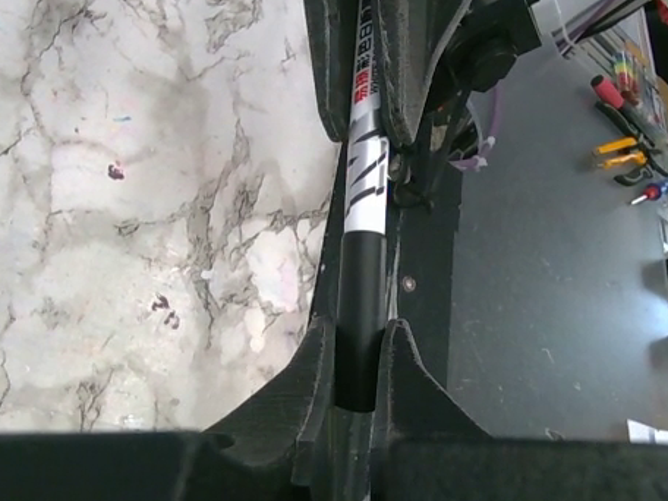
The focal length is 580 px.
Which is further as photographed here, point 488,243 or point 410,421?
point 488,243

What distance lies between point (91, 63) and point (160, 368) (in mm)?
183

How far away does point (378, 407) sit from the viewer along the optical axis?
89mm

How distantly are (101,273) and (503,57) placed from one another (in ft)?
0.963

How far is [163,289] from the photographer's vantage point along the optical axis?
331 mm

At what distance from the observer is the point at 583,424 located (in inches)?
20.12

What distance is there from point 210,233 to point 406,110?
0.790 feet

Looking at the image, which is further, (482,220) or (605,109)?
(605,109)

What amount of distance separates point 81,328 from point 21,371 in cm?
3.3

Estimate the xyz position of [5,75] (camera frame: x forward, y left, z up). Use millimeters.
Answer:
(322, 173, 93)

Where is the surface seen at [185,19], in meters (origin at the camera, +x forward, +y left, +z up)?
(0.403, 0.100, 0.157)

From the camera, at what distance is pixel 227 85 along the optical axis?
40.5 centimetres

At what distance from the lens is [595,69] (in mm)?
798

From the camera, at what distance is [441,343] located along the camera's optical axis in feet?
1.440

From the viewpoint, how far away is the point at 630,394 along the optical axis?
1.888 feet

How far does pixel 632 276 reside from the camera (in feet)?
2.165

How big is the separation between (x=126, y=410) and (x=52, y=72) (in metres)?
0.192

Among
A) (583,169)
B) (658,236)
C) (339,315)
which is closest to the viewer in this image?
(339,315)

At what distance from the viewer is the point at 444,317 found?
1.476 ft

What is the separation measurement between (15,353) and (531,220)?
0.460 metres

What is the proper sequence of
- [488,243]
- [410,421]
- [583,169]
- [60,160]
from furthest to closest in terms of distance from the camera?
1. [583,169]
2. [488,243]
3. [60,160]
4. [410,421]

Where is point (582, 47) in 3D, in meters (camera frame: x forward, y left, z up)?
(0.793, -0.356, 0.291)

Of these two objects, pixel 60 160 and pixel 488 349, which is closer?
pixel 60 160
